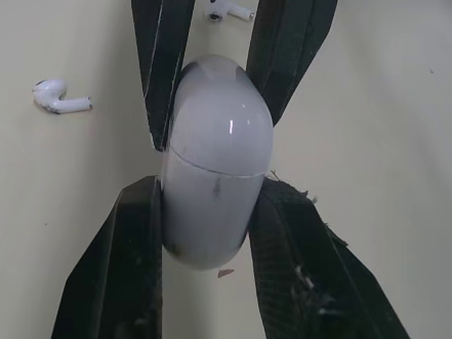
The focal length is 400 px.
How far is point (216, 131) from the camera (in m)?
0.07
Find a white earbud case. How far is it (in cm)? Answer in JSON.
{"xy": [215, 165], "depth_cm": 7.3}
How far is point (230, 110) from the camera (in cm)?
7.5
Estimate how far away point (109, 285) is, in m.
0.06
